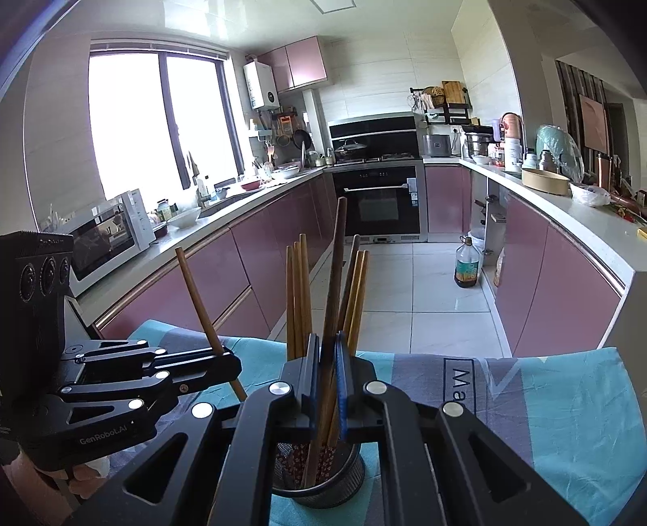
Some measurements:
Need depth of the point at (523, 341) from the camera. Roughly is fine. 0.75 m.
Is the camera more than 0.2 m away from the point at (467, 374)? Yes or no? Yes.
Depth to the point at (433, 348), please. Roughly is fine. 1.17 m.
